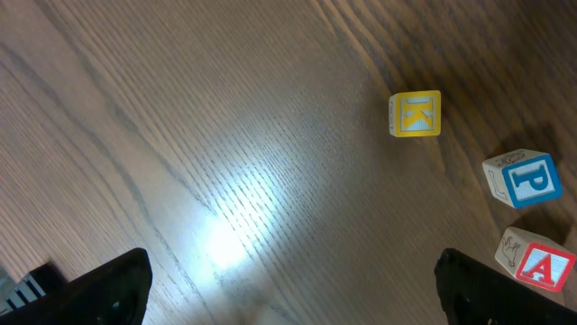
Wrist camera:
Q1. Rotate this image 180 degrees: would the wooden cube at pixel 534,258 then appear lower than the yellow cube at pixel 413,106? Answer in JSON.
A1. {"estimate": "no"}

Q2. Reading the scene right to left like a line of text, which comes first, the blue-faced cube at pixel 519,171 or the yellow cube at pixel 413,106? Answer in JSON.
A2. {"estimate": "the blue-faced cube"}

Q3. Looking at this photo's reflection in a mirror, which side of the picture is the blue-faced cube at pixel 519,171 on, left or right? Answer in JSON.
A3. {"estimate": "left"}

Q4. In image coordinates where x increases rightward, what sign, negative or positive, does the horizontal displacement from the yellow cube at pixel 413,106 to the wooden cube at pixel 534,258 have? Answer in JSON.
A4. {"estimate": "positive"}

